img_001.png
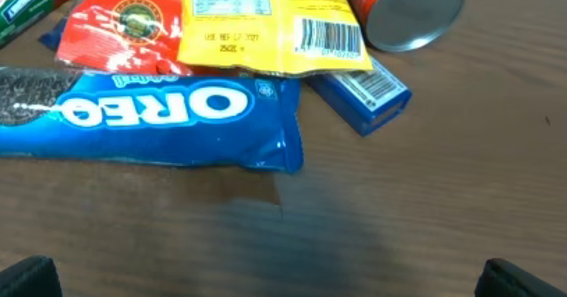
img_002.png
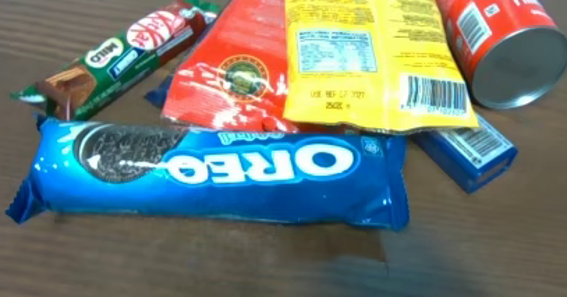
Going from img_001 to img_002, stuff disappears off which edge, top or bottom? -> bottom
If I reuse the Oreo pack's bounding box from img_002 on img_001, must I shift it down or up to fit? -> up
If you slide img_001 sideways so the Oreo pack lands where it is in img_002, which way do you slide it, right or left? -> right
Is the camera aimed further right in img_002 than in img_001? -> no
